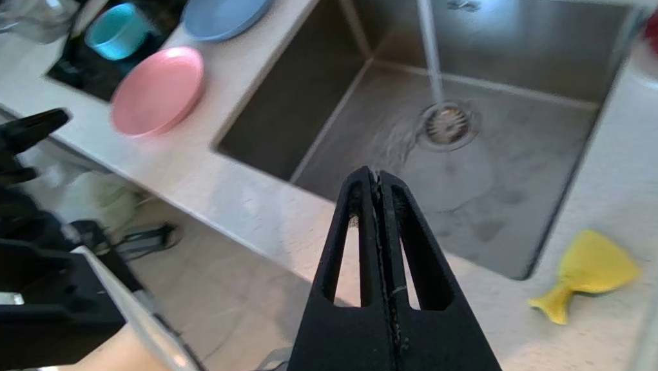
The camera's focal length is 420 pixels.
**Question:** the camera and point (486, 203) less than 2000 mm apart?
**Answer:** yes

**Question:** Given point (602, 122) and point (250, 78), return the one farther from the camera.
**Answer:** point (250, 78)

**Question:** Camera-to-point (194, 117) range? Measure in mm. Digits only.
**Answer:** 715

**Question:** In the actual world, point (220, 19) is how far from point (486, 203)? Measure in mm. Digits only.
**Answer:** 606

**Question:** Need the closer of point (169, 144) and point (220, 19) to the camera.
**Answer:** point (169, 144)

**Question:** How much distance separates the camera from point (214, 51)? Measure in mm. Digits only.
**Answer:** 780

